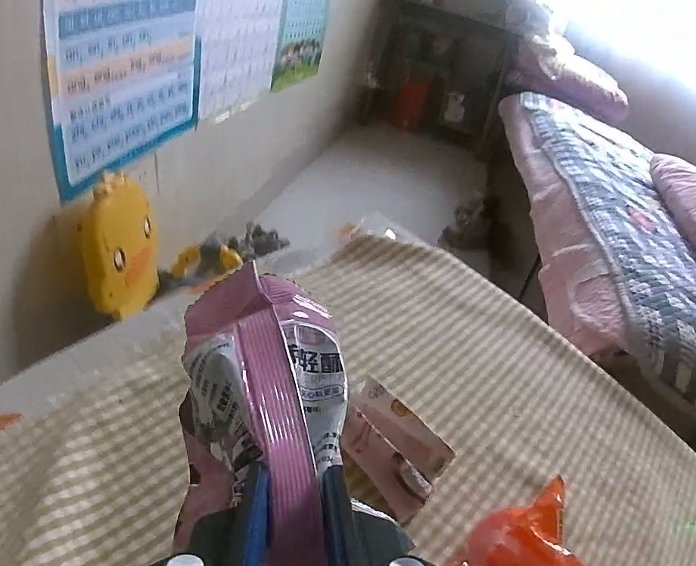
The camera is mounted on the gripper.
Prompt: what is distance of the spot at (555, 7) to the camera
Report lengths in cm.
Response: 196.2

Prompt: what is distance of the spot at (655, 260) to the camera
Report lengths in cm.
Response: 61.3

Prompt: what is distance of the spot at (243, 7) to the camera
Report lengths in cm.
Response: 87.7

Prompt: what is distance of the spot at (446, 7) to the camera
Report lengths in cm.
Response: 216.3

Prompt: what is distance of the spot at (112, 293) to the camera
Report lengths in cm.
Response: 62.9

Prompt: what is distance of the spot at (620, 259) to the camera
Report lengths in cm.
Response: 56.4

